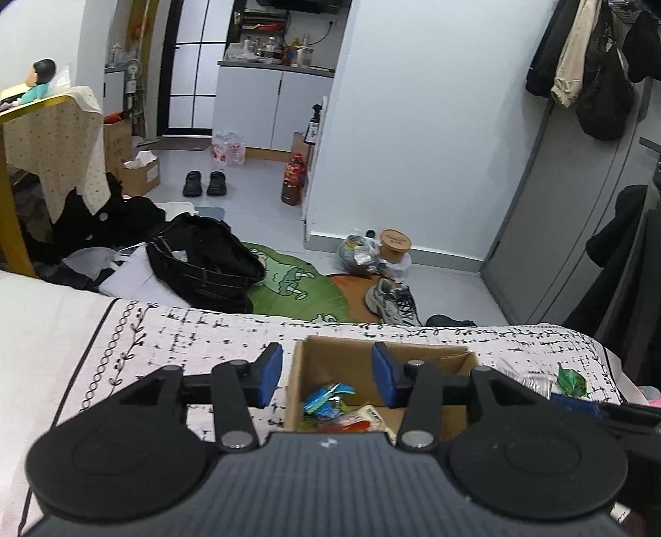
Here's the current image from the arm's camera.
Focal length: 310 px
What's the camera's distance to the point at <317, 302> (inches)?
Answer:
42.5 inches.
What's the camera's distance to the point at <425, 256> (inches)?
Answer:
55.4 inches.
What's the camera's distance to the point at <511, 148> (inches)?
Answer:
43.1 inches.
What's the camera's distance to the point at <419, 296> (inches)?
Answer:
49.3 inches.
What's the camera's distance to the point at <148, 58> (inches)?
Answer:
74.7 inches.
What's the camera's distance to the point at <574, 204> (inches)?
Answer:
34.4 inches.
